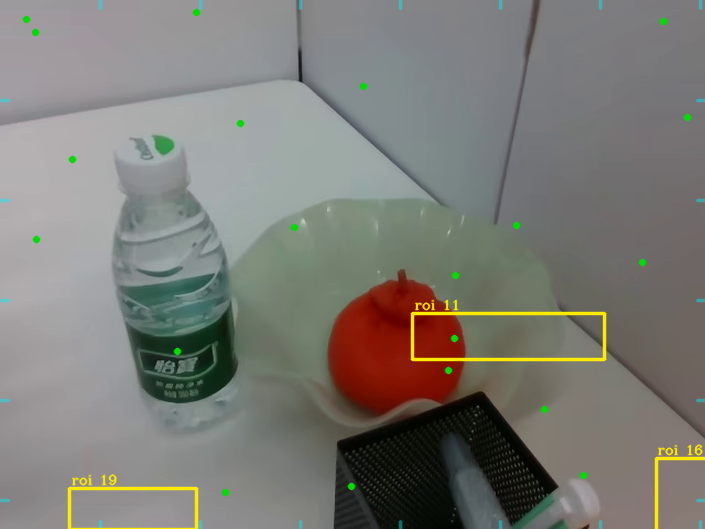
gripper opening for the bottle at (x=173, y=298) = 2.3 inches
